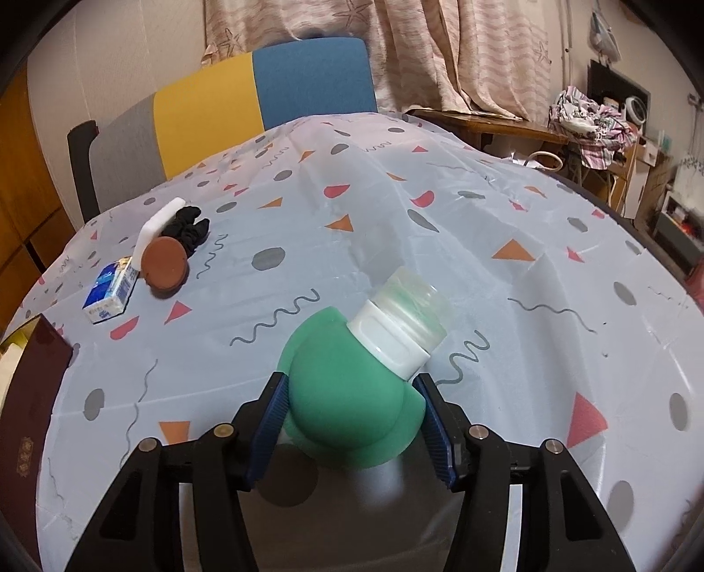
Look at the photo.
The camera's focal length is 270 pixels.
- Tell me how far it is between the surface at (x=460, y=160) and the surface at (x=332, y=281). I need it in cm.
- 30.8 cm.
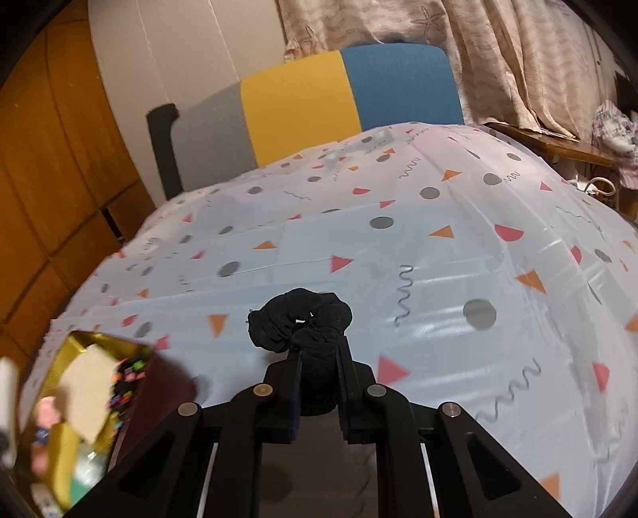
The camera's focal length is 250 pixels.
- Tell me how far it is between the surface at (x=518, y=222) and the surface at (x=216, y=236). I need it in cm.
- 48.0 cm.
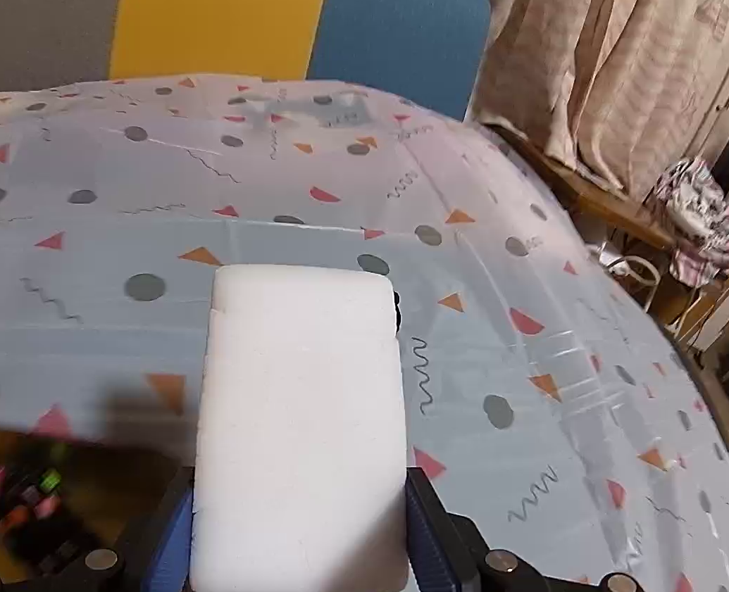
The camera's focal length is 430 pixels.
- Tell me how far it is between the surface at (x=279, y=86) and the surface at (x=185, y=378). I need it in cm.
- 62.2 cm.
